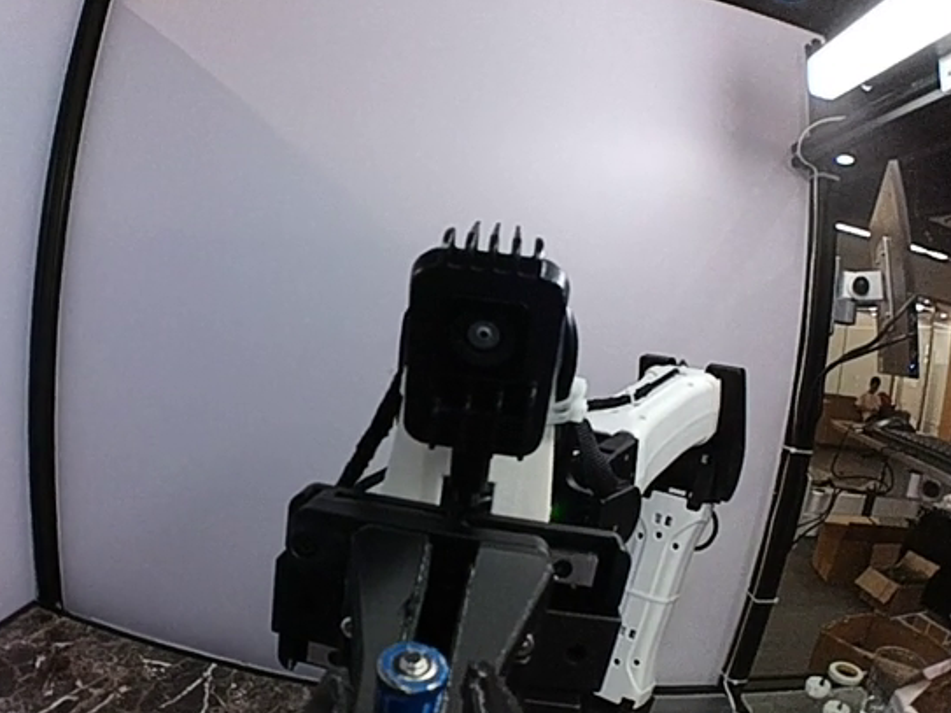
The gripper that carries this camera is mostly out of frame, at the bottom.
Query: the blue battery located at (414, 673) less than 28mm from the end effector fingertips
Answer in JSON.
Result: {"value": true}
